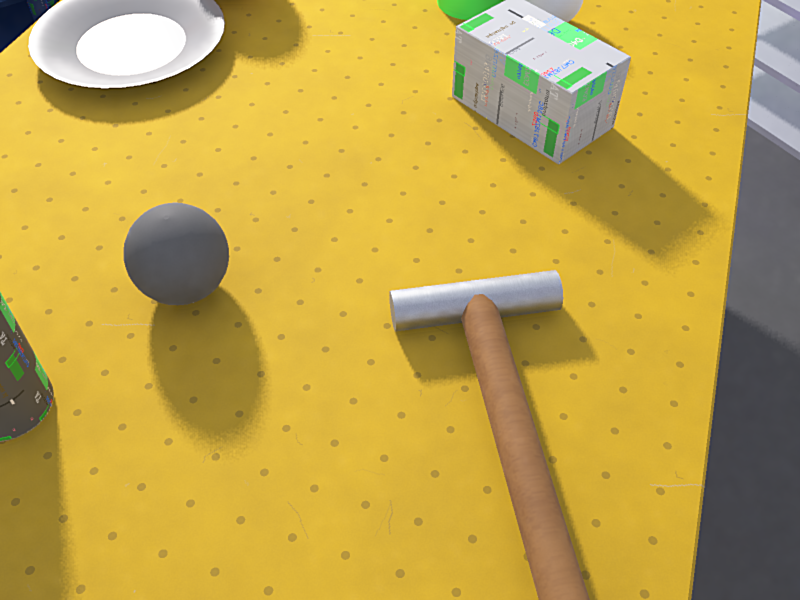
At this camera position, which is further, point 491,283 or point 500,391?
point 491,283

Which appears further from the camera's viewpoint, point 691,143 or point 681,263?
point 691,143

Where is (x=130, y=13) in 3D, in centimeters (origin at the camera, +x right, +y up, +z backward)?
(-25.2, 26.8, -78.2)

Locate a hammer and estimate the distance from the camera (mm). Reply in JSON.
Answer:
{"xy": [507, 407], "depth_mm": 479}

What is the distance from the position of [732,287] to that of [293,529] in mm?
1267

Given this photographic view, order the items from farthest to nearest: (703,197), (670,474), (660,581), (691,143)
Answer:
(691,143) → (703,197) → (670,474) → (660,581)

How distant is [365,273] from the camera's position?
0.58 m

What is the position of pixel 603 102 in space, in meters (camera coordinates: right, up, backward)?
(0.157, 0.152, -0.643)

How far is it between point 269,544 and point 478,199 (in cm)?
30.1

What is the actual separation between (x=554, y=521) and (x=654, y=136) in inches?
14.47

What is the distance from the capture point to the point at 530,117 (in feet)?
2.12

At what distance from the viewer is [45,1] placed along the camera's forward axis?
1.97 metres

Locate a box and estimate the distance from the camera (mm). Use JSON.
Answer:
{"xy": [538, 77], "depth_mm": 618}

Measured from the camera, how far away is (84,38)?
2.482ft

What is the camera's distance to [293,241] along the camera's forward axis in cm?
59.9

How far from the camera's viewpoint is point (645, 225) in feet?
2.00

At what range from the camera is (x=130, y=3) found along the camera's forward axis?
0.79 meters

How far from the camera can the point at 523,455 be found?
459mm

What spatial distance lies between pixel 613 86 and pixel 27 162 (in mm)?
459
